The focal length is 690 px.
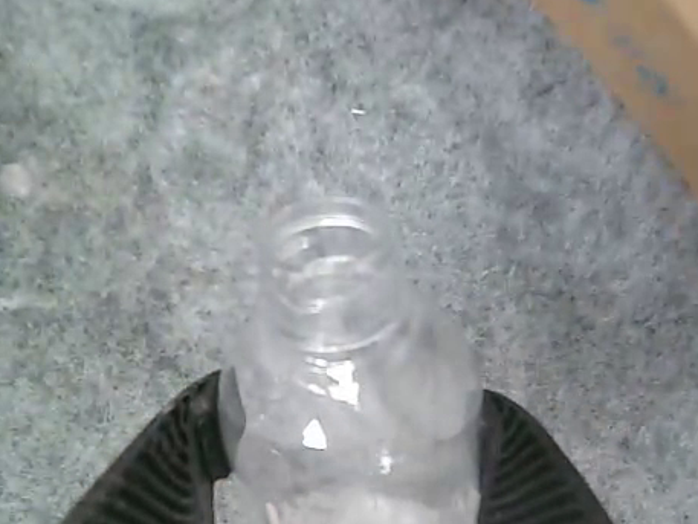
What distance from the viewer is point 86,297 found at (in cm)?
17.2

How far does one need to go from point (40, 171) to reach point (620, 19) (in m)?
0.131

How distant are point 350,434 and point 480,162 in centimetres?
7.7

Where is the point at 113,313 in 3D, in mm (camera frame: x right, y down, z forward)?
(-59, 13, 173)

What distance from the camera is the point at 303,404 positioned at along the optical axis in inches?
5.01

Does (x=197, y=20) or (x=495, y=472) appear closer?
(x=495, y=472)

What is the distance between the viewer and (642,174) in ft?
0.555

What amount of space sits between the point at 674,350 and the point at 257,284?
0.358 feet

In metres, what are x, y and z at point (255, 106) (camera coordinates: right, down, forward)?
(-0.022, -0.036, 0.164)

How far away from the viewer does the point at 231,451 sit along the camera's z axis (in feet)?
0.415

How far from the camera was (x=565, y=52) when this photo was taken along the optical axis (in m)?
0.163

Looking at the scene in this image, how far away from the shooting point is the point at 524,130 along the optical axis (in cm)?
16.6

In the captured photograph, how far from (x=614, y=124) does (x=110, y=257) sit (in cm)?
12.6

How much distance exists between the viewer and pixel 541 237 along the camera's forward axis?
0.172m

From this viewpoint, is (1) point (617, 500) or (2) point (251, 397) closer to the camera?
(2) point (251, 397)

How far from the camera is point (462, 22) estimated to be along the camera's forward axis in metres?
0.161

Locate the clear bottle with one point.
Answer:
(341, 338)
